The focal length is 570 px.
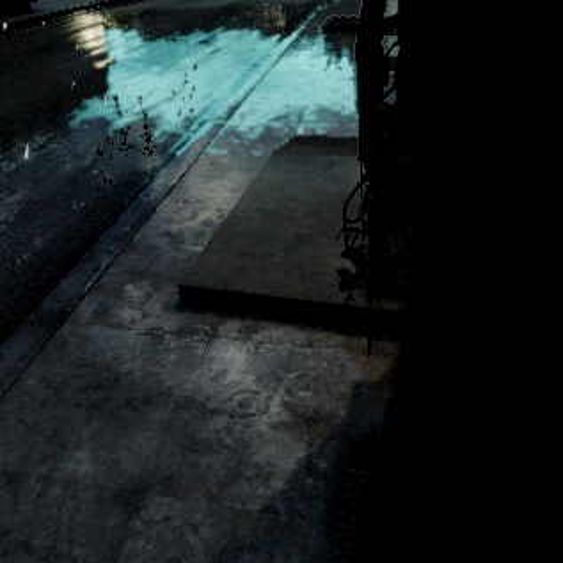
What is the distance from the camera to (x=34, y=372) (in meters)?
4.14

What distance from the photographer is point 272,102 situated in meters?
10.2

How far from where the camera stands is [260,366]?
4.17 meters

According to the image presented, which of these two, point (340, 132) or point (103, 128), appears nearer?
point (340, 132)

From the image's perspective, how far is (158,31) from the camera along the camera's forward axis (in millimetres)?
19693

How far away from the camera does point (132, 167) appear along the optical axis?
27.2ft

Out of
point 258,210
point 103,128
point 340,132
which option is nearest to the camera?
point 258,210

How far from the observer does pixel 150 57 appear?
50.9ft

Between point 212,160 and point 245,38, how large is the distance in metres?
11.8

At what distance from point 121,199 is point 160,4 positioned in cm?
2376

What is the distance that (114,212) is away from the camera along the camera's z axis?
6848 mm

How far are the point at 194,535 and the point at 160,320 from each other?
1.95m

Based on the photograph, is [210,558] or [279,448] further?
[279,448]

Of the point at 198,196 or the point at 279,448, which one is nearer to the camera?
the point at 279,448

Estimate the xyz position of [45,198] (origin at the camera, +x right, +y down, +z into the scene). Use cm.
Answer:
(-320, -115, 743)

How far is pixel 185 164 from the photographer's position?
24.8ft

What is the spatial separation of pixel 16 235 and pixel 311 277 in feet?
12.7

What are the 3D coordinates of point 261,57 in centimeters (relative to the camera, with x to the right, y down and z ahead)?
(-57, -599, 1466)

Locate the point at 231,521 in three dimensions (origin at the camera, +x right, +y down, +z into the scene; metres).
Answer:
(-0.28, 1.27, 3.14)

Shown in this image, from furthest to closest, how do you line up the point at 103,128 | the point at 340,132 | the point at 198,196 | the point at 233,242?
the point at 103,128, the point at 340,132, the point at 198,196, the point at 233,242

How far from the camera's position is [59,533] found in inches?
121

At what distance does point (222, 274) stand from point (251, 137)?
430 cm

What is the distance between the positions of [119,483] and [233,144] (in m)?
5.89
